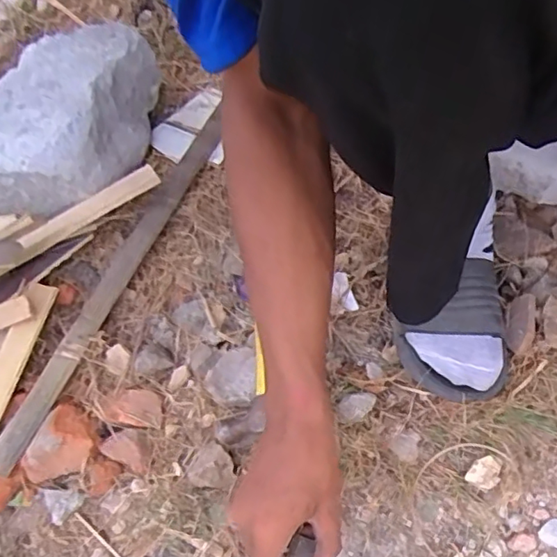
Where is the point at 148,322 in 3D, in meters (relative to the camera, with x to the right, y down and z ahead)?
(-0.132, 0.050, 0.614)

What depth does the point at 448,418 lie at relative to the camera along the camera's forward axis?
49.3 cm

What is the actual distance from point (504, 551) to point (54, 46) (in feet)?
2.319

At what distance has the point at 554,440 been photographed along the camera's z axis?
18.33 inches

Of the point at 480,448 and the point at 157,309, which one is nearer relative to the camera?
the point at 480,448

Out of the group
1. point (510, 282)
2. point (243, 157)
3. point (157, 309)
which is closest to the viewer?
point (243, 157)

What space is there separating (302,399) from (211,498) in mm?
182

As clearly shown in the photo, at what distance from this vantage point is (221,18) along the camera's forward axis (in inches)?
11.80

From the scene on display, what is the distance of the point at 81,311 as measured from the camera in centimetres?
62.6

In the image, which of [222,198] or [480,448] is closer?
[480,448]

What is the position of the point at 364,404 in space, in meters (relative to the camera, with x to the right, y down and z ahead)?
(0.081, 0.119, 0.509)

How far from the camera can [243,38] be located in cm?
30.4

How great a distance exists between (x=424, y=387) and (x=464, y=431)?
56 mm

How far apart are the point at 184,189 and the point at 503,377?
41.1cm

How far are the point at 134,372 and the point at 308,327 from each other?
0.822ft

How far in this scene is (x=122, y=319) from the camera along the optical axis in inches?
24.30

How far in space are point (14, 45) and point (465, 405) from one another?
79.8cm

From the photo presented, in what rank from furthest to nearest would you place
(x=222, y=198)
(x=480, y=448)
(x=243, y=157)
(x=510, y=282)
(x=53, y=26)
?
(x=53, y=26) > (x=222, y=198) > (x=510, y=282) > (x=480, y=448) > (x=243, y=157)

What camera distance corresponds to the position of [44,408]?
565 millimetres

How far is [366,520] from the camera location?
18.57 inches

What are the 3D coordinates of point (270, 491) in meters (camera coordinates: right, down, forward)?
(-0.005, 0.148, 0.377)

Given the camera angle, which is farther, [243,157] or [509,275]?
[509,275]

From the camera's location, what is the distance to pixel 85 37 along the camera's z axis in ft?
2.345
